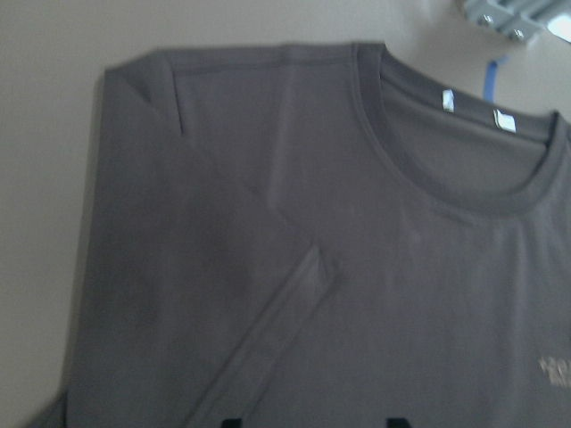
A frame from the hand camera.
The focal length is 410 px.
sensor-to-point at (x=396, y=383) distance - 257mm
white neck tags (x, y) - (x=448, y=101)
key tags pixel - key tags not visible
